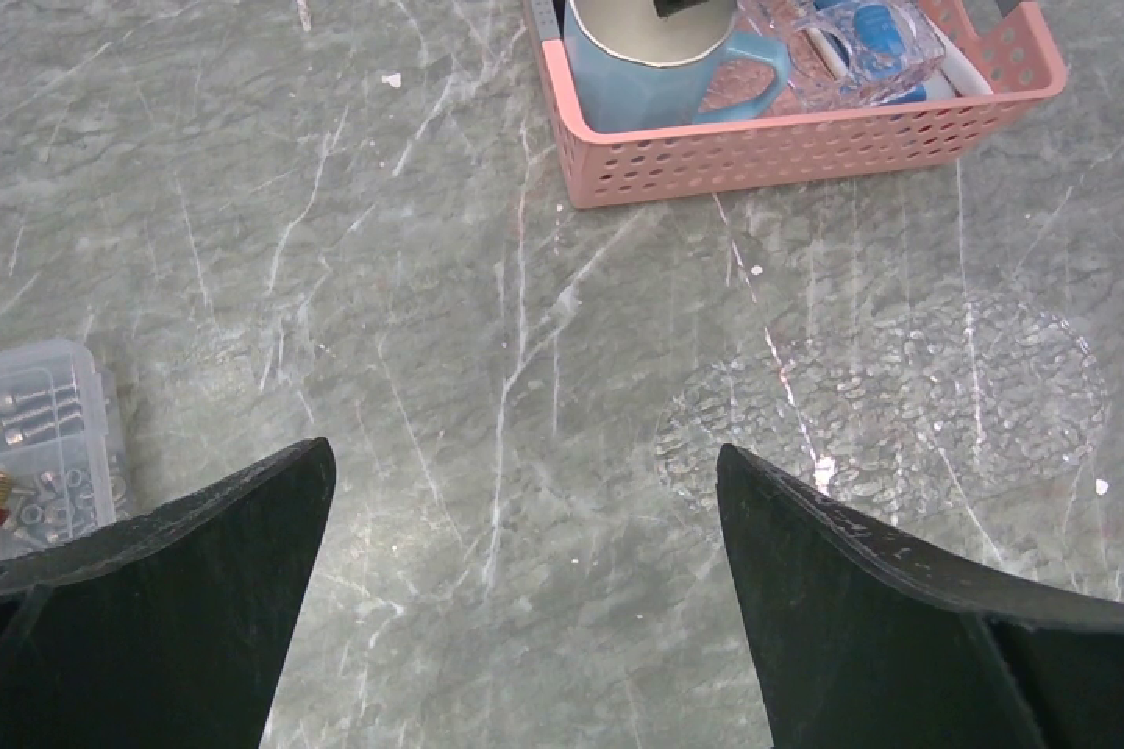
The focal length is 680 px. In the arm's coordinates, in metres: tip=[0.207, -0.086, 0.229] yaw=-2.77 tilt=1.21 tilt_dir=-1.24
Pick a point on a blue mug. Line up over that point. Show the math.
Blue mug: pixel (645, 58)
Where the gripper would land: (486, 539)
Error right in the image ~ 0.061 m
Error up in the image ~ 0.210 m
Image right, in the arm's axes = (cos(yaw), sin(yaw)) = (cos(-2.77), sin(-2.77)) = (-0.932, -0.363)
Image up, in the arm's axes = (-sin(yaw), cos(yaw)) = (0.363, -0.932)
Move = error right * image right + error up * image up = 0.061 * (-0.932, -0.363) + 0.210 * (0.363, -0.932) = (0.019, -0.218) m
New position = tip + move = (0.207, -0.086) + (0.019, -0.218) = (0.226, -0.304) m
Distance to move = sqrt(0.019**2 + (-0.218)**2) = 0.219 m
Lined up to begin with (within 0.02 m)? 0.219 >= 0.02, so no
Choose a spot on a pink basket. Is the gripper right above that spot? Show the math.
Pink basket: pixel (650, 164)
Where the gripper would land: (486, 539)
Error right in the image ~ 0.080 m
Error up in the image ~ 0.200 m
Image right, in the arm's axes = (cos(yaw), sin(yaw)) = (cos(-2.77), sin(-2.77)) = (-0.932, -0.363)
Image up, in the arm's axes = (-sin(yaw), cos(yaw)) = (0.363, -0.932)
Move = error right * image right + error up * image up = 0.080 * (-0.932, -0.363) + 0.200 * (0.363, -0.932) = (-0.002, -0.215) m
New position = tip + move = (0.207, -0.086) + (-0.002, -0.215) = (0.205, -0.301) m
Distance to move = sqrt((-0.002)**2 + (-0.215)**2) = 0.215 m
Lined up (within 0.02 m)? 0.215 >= 0.02, so no
